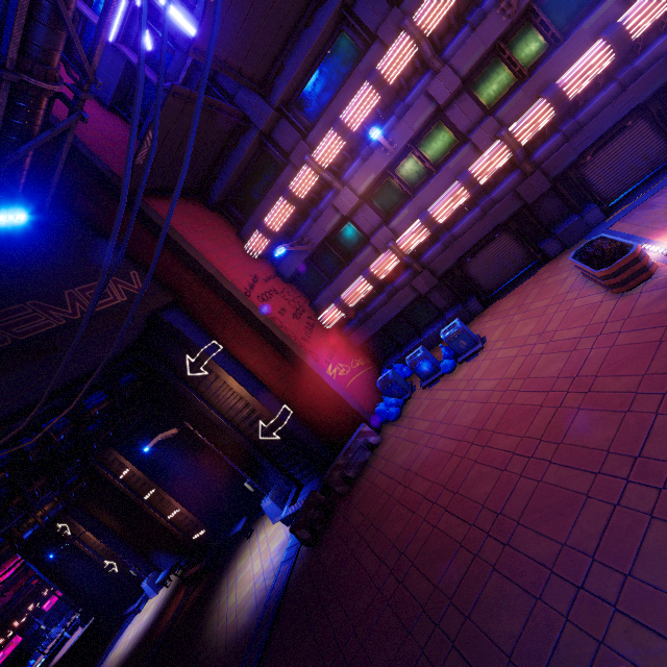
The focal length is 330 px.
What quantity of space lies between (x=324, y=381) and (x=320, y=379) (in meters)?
0.18

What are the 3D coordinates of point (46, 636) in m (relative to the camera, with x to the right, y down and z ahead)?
(-32.90, 34.70, 38.22)

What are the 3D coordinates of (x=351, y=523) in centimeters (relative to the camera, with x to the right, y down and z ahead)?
(54, 568, 996)

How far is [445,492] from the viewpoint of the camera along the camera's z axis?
26.1ft

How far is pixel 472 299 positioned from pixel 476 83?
7.77 meters

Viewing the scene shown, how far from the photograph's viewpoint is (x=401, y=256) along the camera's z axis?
44.3 feet

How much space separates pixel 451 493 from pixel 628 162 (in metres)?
12.7

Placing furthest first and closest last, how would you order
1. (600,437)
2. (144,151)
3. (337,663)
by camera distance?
(144,151)
(337,663)
(600,437)

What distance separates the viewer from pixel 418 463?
9.65 meters

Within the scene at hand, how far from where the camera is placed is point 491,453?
774 centimetres

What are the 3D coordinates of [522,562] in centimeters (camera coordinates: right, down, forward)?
(309, 374, 545)

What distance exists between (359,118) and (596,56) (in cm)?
720

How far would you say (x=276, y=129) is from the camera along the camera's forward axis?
1370cm

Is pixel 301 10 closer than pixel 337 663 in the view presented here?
No

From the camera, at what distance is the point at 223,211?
15383mm

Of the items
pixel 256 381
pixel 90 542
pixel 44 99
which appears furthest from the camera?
pixel 90 542

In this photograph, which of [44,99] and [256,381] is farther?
[256,381]

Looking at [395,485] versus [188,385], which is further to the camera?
[188,385]

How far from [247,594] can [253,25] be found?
61.4 feet

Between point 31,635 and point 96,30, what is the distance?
5814cm

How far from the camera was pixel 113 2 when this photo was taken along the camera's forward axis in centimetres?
820

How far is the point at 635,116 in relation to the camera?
1088cm

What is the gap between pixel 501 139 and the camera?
11133 millimetres
